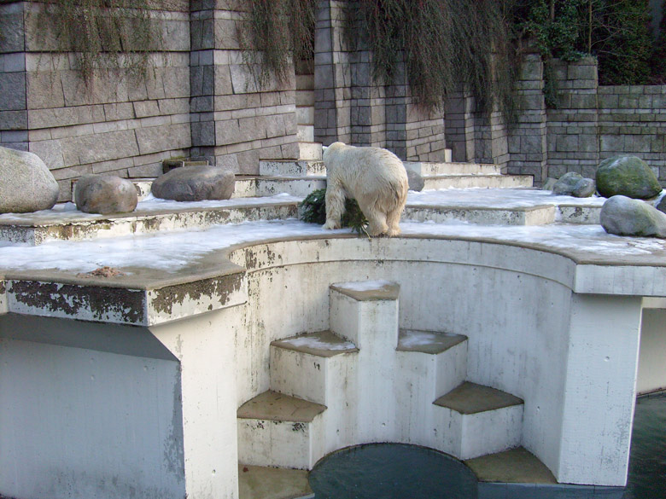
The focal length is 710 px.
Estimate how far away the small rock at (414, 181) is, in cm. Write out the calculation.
Edge pixels: (409, 168), (413, 190)
True size ≈ 27.1 cm
Size in the image = √((413 - 409)² + (190 - 168)²) = 22 px
Depth = focal length × true size / size in the image = 710 × 27.1 / 22 = 874.6 cm
